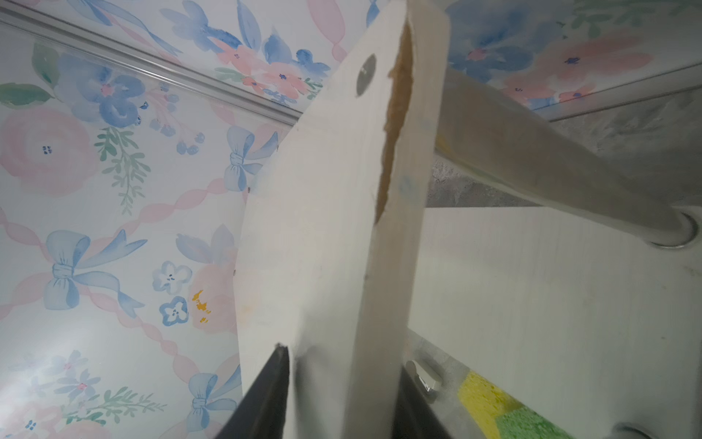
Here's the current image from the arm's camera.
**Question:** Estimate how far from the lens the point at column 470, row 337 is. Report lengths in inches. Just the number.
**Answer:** 12.7

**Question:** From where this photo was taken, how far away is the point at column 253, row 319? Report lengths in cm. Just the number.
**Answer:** 18.9

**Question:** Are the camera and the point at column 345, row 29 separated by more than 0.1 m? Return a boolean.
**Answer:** true

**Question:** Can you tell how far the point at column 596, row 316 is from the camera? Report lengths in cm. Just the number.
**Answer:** 22.1

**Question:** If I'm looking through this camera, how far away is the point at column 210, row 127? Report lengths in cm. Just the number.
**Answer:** 56.4

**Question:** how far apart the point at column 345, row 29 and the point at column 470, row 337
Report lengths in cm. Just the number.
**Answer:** 41.1

